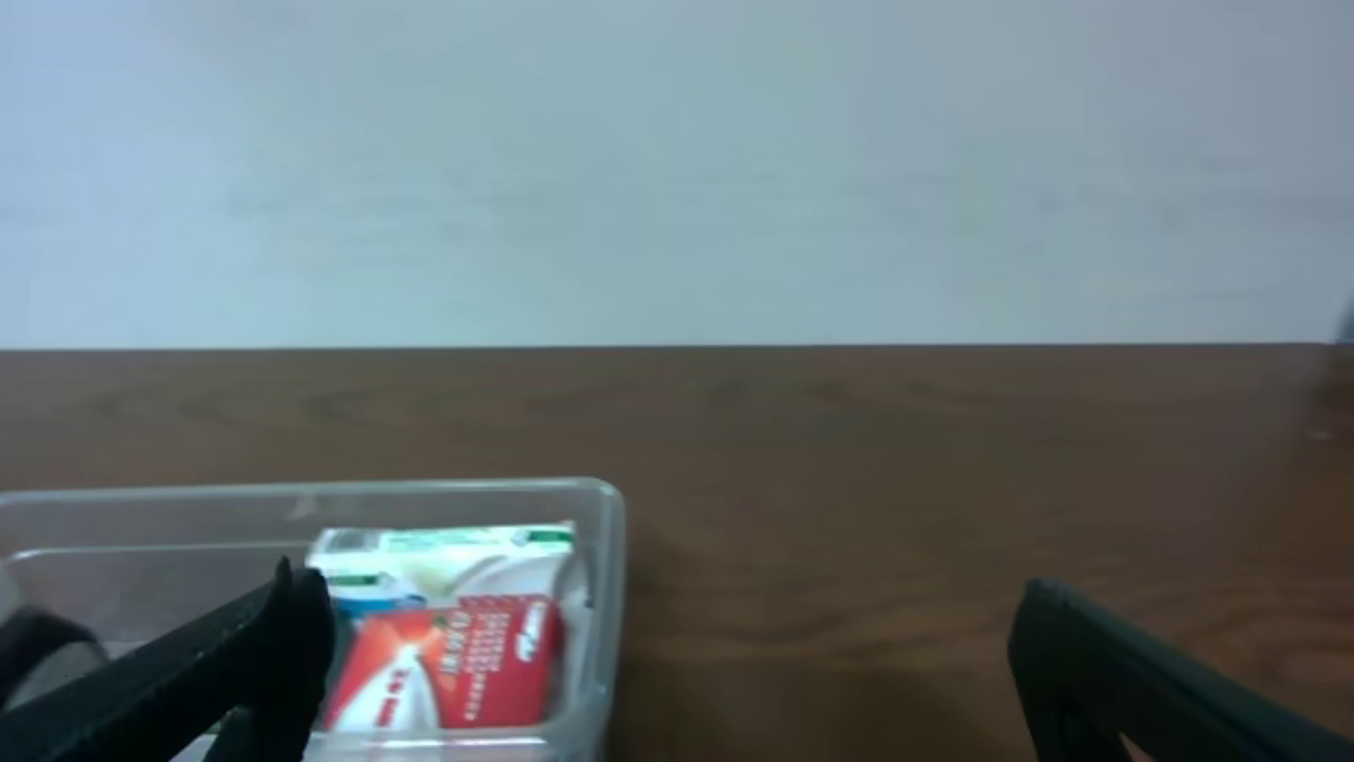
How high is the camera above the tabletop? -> 298 mm
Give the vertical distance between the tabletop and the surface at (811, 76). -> 230 mm
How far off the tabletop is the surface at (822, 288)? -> 56 mm
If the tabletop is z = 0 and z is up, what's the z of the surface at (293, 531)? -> 72 mm
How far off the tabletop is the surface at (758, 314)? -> 31 mm
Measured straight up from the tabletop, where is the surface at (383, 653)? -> 67 mm
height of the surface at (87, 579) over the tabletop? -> 41 mm
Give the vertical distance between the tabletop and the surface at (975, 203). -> 129 mm
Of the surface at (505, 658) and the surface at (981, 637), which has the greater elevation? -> the surface at (505, 658)
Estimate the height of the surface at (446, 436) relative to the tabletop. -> 0 mm
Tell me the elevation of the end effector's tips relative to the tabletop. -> 220 mm
